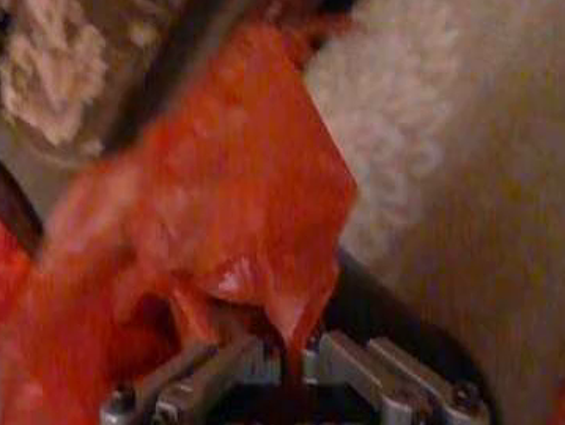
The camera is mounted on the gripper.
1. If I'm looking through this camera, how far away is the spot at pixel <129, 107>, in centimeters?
It's about 90.6 centimeters away.
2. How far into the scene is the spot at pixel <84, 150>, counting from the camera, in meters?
I'd say 0.847 meters.
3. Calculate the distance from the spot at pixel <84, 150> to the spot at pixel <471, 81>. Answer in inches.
24.1 inches
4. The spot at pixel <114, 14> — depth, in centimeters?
It's roughly 73.9 centimeters from the lens.
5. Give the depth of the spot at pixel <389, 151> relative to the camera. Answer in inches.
The depth is 26.2 inches.
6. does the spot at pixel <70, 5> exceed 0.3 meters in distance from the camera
Yes
